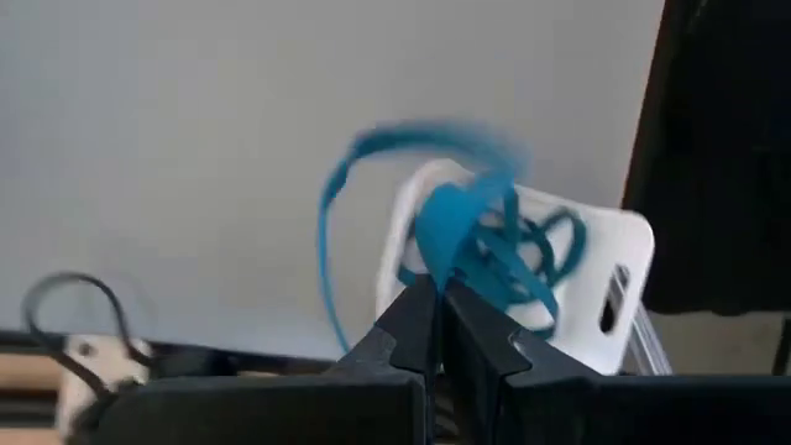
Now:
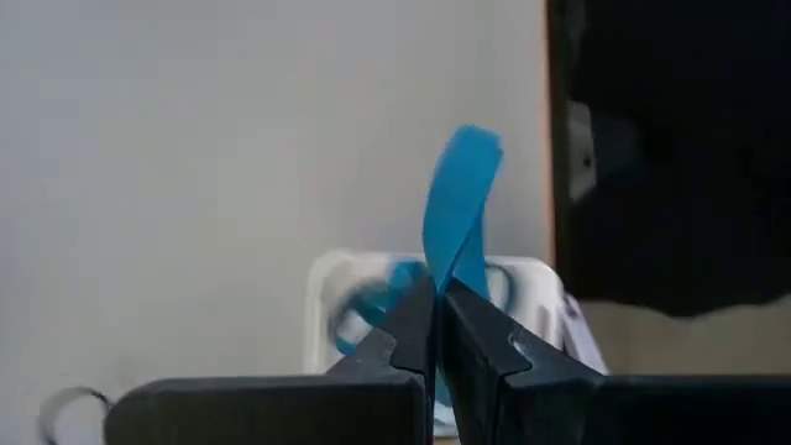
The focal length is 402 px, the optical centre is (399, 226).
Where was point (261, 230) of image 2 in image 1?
[329, 119]
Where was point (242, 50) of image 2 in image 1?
out of view
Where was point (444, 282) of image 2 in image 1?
on the gripper
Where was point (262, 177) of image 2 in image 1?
[342, 58]
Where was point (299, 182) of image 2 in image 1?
[382, 75]
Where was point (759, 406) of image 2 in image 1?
on the gripper
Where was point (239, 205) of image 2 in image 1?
[309, 85]
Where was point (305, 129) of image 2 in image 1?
[401, 16]
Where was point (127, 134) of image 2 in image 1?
out of view
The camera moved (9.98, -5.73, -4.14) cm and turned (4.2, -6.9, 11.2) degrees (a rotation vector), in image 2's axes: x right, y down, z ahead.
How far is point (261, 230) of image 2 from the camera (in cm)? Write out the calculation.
Match in image 1: (329, 119)
Lens distortion: small
Corrected for the turn = (329, 119) rotated by (-4.2, 6.9, -11.2) degrees = (363, 162)
Parallax in x = 363 - 261 = 102 px
Pixels from centre = 363 - 399 = -36 px
Depth = (focal length · move right - pixels from centre · move ahead) / parallax = (402 · 9.98 - (-36) · (-4.14)) / 102 = (4011.96 - 149.04) / 102 = 3862.92 / 102 = 37.9 cm
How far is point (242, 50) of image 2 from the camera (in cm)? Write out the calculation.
Match in image 1: out of view, so can't triangulate
Estimated depth ≈ 37.7 cm
